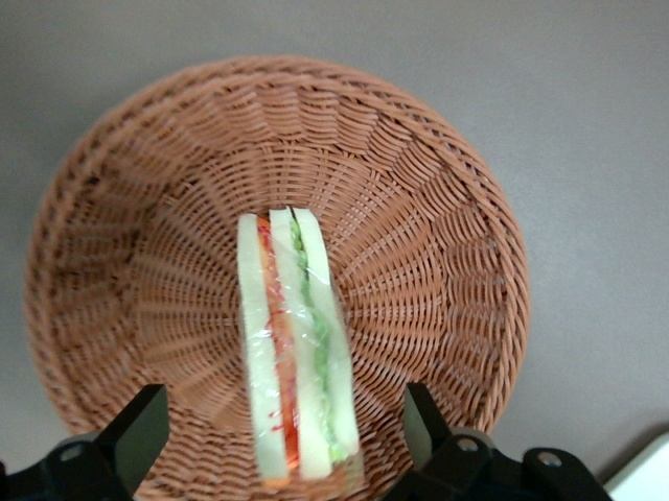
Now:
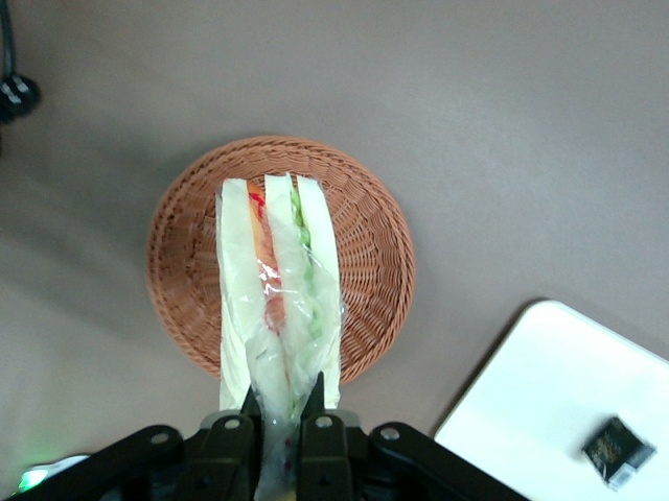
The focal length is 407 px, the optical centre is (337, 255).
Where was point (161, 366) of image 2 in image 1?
[40, 434]
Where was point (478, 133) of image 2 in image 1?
[652, 141]
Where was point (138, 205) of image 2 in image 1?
[47, 152]
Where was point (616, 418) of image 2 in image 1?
out of view
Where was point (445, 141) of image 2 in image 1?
[596, 145]
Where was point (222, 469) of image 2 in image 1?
on the gripper
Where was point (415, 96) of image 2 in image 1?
[566, 58]
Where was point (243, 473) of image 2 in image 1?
on the gripper
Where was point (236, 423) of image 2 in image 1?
on the gripper
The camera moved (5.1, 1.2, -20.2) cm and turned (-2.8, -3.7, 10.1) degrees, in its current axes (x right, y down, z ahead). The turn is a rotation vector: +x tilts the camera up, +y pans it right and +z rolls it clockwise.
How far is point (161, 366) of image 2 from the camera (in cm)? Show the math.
Match in image 1: (40, 434)
Lens distortion: small
Corrected for the turn = (40, 434) rotated by (2.8, 3.7, -10.1) degrees = (116, 448)
Parallax in y = 448 - 366 = 82 px
Pixels from centre = 448 - 255 = 193 px
Depth = (focal length * move down - pixels from centre * move ahead) / parallax = (407 * 1.2 - 193 * (-20.2)) / 82 = (488.4 - (-3898.6)) / 82 = 4387 / 82 = 53.5 cm
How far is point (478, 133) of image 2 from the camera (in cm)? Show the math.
Match in image 1: (652, 141)
Lens distortion: small
Corrected for the turn = (652, 141) rotated by (2.8, 3.7, -10.1) degrees = (674, 52)
Parallax in x = 674 - 478 = 196 px
Pixels from centre = 674 - 337 = 337 px
Depth = (focal length * move right - pixels from centre * move ahead) / parallax = (407 * 5.1 - 337 * (-20.2)) / 196 = (2075.7 - (-6807.4)) / 196 = 8883.1 / 196 = 45.3 cm
